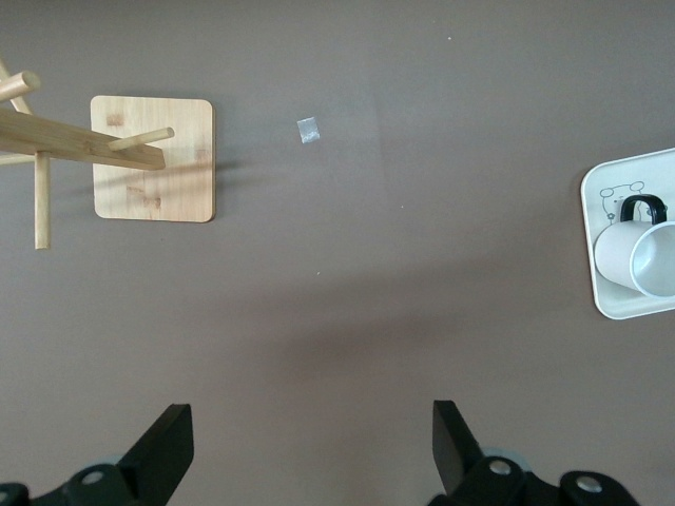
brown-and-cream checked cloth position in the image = Not in frame
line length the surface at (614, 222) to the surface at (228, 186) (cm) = 53
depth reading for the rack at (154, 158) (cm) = 52
